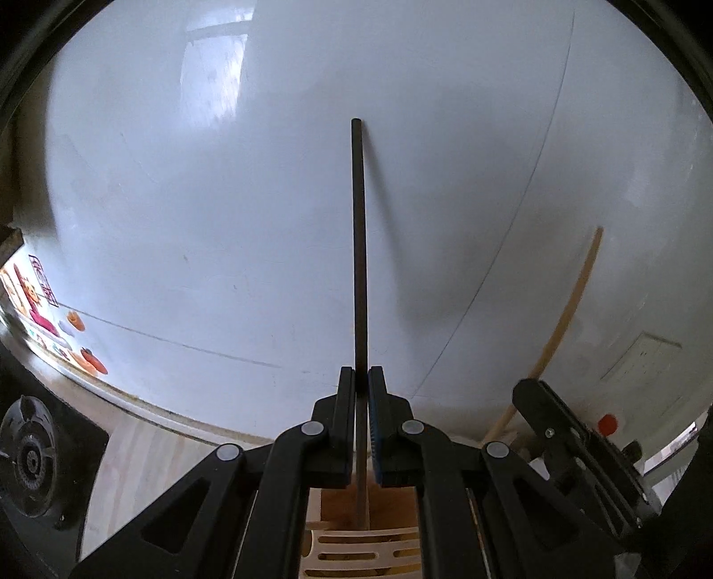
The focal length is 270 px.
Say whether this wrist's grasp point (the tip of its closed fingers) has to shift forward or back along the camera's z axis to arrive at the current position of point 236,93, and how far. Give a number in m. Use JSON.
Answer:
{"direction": "back", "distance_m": 0.032}

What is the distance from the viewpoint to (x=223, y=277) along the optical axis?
0.550 ft

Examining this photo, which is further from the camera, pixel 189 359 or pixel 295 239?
pixel 189 359

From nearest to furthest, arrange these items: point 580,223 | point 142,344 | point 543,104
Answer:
point 543,104, point 580,223, point 142,344

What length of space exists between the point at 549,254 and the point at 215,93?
0.226 meters

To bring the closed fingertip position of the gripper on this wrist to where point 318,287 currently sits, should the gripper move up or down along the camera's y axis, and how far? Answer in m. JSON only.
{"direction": "up", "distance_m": 0.041}

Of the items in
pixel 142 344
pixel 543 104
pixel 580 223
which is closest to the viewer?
pixel 543 104

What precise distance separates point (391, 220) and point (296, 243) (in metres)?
0.055

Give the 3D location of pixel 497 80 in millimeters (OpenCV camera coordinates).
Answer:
(70, -109, 94)

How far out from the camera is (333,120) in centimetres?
11.2

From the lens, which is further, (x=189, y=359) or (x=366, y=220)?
(x=189, y=359)

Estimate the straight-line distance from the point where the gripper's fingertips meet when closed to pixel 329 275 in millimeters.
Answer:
64

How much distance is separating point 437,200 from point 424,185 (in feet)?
0.038

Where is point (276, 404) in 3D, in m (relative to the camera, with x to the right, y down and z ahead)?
(-0.086, 0.111, 0.264)

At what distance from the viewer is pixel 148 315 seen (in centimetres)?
19.0

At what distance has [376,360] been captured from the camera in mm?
215

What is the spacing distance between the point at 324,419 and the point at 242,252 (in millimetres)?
116

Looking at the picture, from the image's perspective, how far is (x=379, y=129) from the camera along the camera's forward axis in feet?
0.378

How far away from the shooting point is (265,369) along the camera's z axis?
8.92 inches

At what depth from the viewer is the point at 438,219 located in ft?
0.480

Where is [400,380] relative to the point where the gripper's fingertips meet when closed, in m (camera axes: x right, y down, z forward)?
(0.036, 0.038, 0.104)

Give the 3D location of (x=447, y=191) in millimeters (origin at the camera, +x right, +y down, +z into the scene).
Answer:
(47, -57, 135)

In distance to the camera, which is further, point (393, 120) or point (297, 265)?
point (297, 265)

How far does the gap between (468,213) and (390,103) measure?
0.074 meters

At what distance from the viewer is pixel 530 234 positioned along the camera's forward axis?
0.150 metres

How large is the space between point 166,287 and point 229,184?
0.332ft

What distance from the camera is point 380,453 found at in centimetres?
7.0
